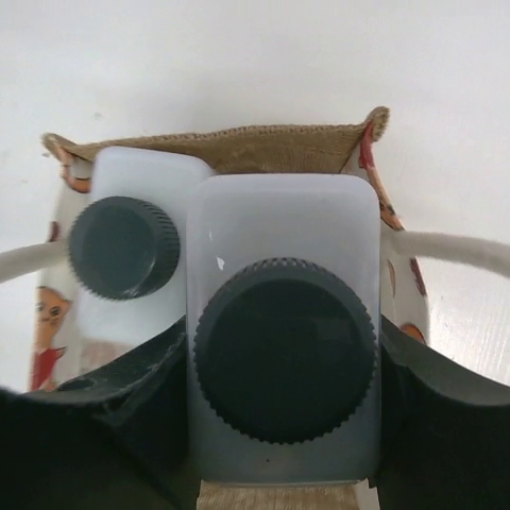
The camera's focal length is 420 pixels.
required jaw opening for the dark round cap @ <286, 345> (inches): 1.5
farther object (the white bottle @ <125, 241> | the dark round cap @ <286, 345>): white bottle
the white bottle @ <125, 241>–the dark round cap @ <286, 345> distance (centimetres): 8.1
